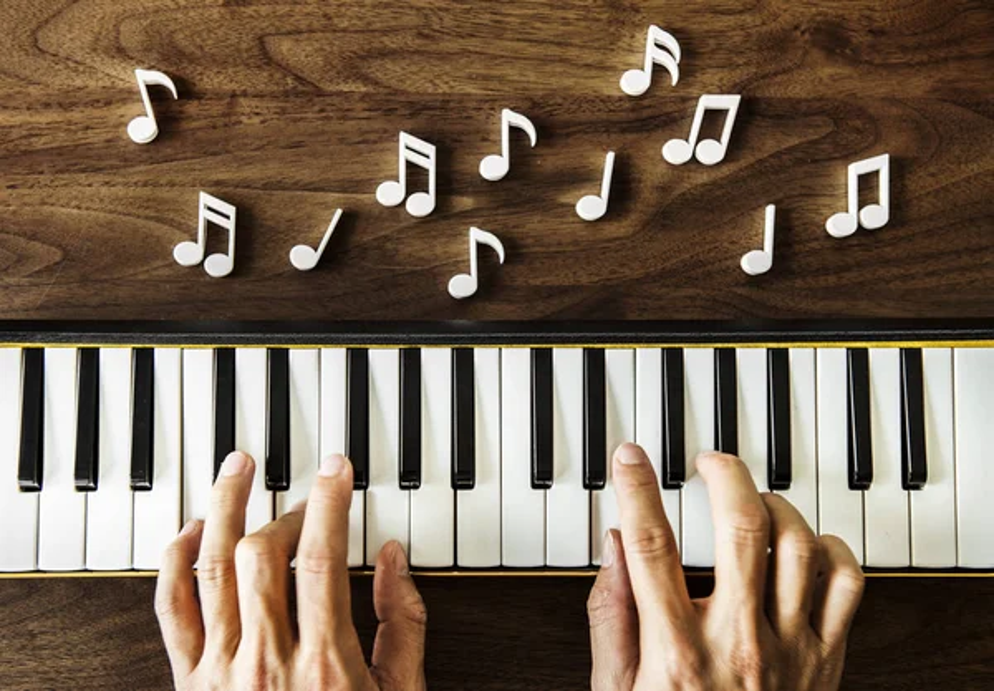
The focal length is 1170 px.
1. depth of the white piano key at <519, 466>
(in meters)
Around 0.481 m.
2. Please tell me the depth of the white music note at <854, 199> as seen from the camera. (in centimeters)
About 47.9 cm from the camera.
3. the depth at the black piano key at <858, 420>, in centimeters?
48.2 cm from the camera.
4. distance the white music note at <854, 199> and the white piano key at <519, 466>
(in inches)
~6.9 in
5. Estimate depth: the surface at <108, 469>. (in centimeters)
Somewhere near 48.1 cm.
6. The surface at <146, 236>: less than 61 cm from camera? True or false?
true
